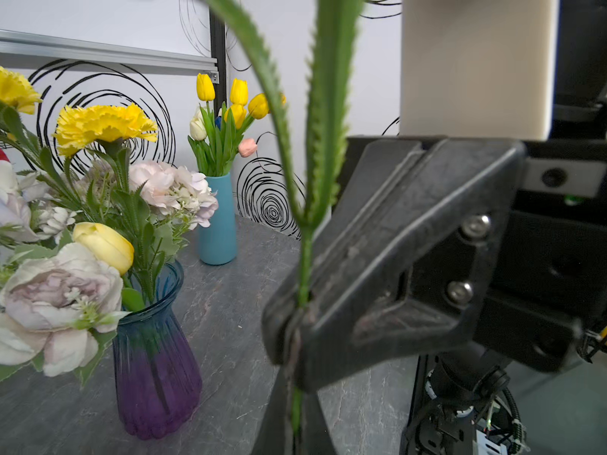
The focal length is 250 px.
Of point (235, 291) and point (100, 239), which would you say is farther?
point (235, 291)

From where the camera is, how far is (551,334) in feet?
0.273

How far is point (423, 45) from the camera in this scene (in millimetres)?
92

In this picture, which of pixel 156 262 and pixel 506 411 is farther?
pixel 506 411

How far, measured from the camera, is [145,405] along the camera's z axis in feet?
0.980

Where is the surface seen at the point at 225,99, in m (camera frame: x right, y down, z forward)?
(-0.248, -0.379, 0.802)

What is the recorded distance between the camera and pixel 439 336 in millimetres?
83

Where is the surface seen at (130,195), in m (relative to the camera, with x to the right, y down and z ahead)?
(-0.165, -0.029, 0.237)

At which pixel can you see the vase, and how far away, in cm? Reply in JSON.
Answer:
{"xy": [156, 366], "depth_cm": 28.9}

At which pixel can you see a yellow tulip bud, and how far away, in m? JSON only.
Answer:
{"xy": [104, 244], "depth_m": 0.184}

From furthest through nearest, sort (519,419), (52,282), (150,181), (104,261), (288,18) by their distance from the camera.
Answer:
(288,18) > (519,419) > (150,181) > (104,261) > (52,282)

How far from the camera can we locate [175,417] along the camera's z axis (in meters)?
0.323

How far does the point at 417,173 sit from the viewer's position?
0.246 ft

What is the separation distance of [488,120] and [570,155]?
0.082 ft

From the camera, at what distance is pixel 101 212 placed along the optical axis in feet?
0.811

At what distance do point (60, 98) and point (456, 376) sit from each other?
2.709ft

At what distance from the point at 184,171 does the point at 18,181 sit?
134 millimetres

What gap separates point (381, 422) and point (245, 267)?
414 millimetres

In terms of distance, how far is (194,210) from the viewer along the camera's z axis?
30.4cm
